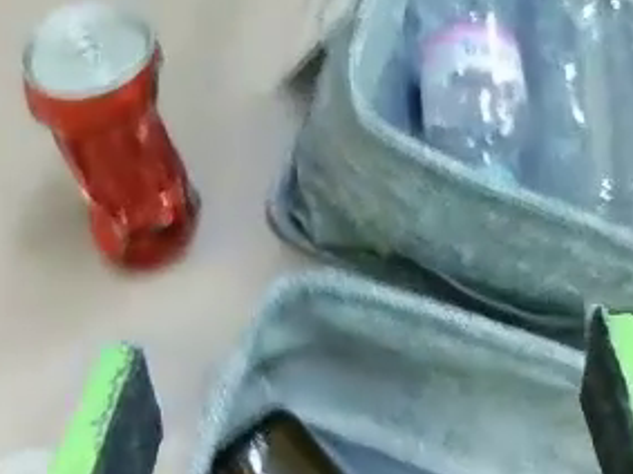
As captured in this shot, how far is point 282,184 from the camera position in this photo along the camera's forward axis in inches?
15.92

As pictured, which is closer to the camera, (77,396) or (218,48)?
(77,396)

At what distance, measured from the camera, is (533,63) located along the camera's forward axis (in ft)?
1.52

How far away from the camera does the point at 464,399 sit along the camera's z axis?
1.154 feet

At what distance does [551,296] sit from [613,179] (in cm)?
12.6

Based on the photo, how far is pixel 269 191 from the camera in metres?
0.41

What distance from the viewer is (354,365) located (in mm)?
349

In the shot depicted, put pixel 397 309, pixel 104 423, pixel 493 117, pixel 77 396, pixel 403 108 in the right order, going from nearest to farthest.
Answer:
pixel 104 423, pixel 397 309, pixel 77 396, pixel 493 117, pixel 403 108

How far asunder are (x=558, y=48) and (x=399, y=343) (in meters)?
0.25

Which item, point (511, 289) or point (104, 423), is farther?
point (511, 289)

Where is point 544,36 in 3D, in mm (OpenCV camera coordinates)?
(142, -119, 475)

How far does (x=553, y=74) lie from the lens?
464 millimetres

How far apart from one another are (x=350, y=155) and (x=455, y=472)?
5.88 inches

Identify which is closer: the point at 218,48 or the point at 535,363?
the point at 535,363

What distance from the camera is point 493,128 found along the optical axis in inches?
15.41

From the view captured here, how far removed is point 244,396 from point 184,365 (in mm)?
41

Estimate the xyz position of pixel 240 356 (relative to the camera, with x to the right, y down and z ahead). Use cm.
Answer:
(-2.6, 4.2, 28.1)

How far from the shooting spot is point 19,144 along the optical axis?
0.39 m

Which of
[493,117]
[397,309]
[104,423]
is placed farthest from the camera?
[493,117]

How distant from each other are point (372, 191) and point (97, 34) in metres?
0.13

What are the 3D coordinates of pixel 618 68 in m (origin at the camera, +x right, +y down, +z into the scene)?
(0.191, -0.101, 0.478)

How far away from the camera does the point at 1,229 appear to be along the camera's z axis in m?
0.37

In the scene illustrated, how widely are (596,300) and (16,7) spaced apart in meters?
0.34
